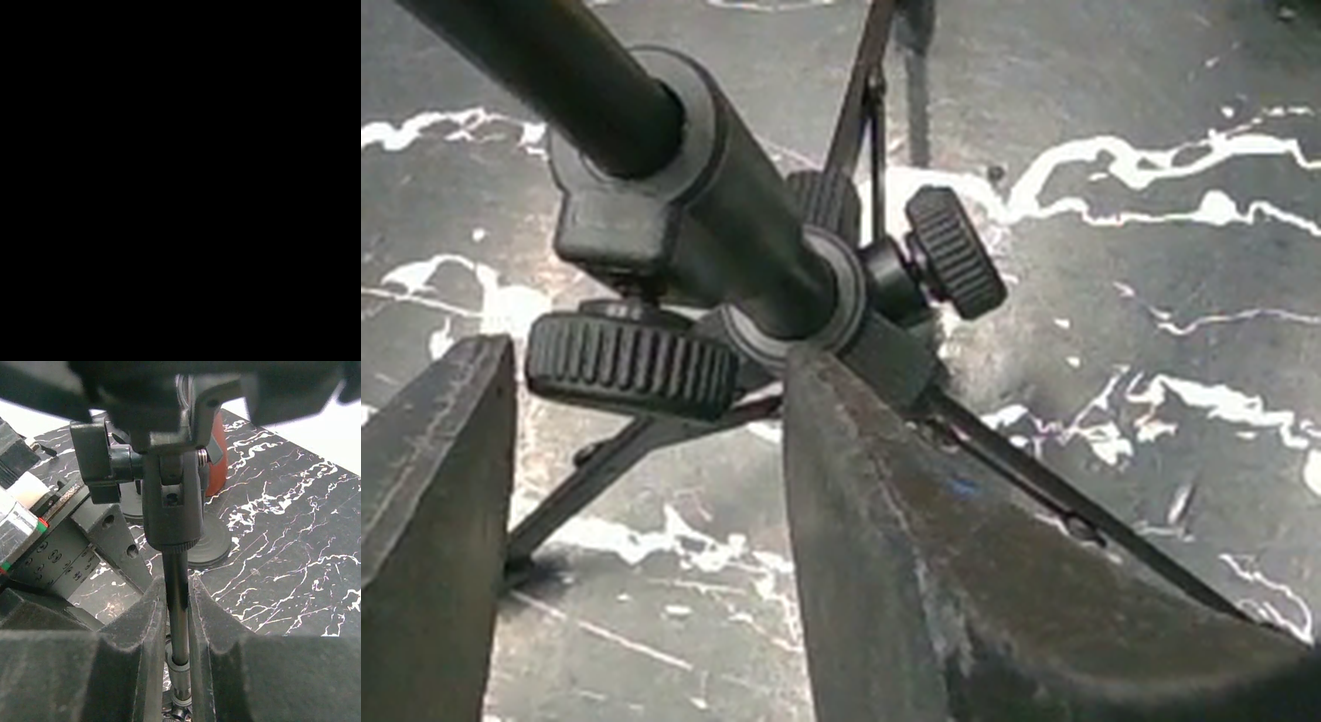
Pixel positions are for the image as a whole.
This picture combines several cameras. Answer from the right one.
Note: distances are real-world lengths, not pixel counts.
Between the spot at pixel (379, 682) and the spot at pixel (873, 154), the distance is twenty-three centimetres.
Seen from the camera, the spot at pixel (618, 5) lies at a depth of thirty-two centimetres.
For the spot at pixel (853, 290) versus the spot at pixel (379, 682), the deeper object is the spot at pixel (853, 290).
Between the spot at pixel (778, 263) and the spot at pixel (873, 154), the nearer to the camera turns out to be the spot at pixel (778, 263).
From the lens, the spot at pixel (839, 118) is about thirty centimetres away.
